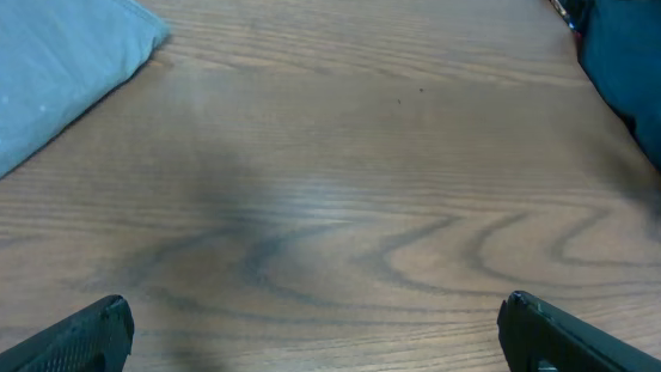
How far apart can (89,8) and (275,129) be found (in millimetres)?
212

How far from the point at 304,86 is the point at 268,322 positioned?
246mm

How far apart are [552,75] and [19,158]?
2.032 ft

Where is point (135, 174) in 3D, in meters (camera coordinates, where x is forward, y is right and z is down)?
(0.328, -0.168, -0.010)

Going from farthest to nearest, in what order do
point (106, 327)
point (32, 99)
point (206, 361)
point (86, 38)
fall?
point (86, 38), point (32, 99), point (206, 361), point (106, 327)

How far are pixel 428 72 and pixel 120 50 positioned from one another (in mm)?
344

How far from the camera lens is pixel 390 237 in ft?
1.18

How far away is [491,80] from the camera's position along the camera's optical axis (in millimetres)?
502

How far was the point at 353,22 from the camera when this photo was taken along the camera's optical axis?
491 mm

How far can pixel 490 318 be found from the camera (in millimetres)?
345

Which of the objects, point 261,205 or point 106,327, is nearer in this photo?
point 106,327

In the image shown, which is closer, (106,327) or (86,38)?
(106,327)

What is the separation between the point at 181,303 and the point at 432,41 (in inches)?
17.09

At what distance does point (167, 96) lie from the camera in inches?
14.66

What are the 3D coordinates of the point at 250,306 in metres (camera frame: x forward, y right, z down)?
(0.301, -0.062, 0.094)

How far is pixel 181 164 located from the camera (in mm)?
342

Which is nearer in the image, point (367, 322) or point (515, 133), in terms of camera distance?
point (367, 322)

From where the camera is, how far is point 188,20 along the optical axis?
424 mm

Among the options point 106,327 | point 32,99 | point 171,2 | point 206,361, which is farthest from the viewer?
point 171,2

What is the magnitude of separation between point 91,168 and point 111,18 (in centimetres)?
15.5

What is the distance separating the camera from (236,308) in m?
0.30

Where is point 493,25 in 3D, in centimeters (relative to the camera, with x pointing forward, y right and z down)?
(56.3, 23.5, -23.2)

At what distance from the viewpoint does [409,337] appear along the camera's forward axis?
0.32 m
